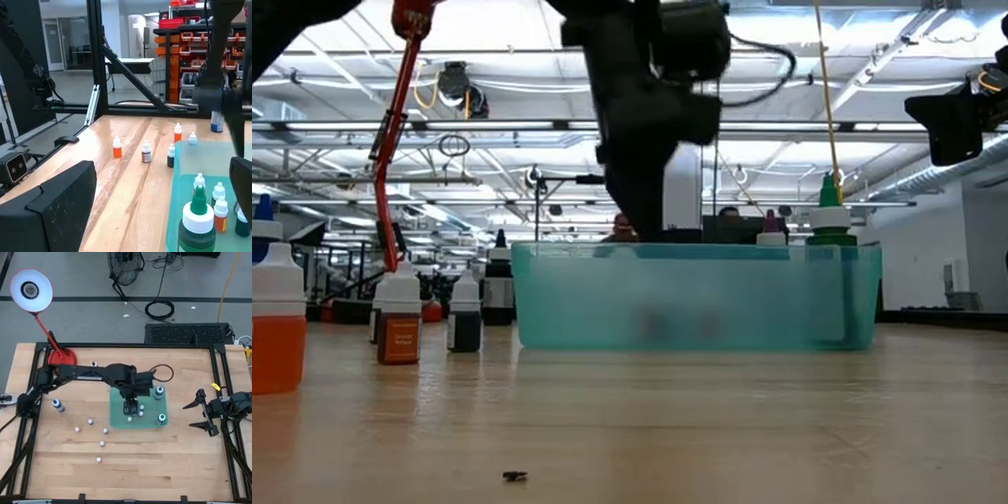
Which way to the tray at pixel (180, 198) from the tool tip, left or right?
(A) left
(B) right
(B) right

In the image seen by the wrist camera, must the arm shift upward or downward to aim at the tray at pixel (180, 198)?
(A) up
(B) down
(B) down

